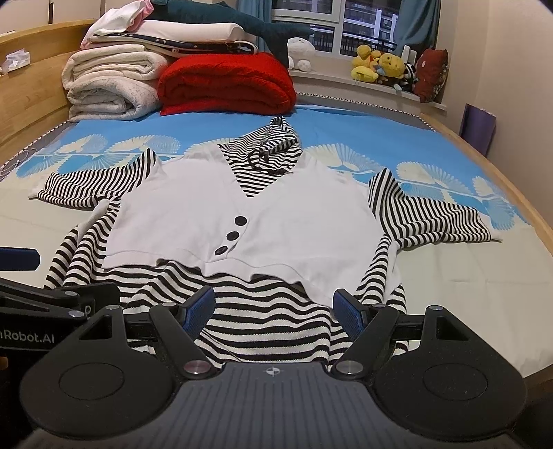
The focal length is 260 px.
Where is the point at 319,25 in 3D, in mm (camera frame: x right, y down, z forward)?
(389, -1952, 1810)

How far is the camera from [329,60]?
135.2cm

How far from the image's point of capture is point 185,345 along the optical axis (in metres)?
0.065

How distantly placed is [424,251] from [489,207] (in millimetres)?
295

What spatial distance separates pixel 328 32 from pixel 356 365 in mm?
2660

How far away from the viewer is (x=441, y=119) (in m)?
1.216

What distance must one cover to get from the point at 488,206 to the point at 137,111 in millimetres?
1096

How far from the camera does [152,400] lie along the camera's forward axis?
0.137 feet

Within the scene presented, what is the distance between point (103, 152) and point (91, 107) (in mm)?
366

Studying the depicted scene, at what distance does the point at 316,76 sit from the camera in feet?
4.129

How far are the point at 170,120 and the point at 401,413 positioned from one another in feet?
3.112

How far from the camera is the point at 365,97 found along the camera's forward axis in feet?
4.234

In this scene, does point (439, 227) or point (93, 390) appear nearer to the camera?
point (93, 390)

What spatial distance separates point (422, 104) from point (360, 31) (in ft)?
4.112

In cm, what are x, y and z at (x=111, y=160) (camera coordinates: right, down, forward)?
(-42.8, -18.9, 54.5)

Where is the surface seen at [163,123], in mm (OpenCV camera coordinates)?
(-385, -372, 752)

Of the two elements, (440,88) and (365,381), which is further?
(440,88)

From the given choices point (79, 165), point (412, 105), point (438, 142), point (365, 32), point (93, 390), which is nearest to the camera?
point (93, 390)

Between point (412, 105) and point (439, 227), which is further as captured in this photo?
point (412, 105)

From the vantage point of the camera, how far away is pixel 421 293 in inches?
12.01

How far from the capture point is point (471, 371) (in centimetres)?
4.6

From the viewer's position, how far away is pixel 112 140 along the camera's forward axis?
621 millimetres

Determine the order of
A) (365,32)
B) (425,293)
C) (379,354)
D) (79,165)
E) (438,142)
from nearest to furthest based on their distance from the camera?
(379,354)
(425,293)
(79,165)
(438,142)
(365,32)
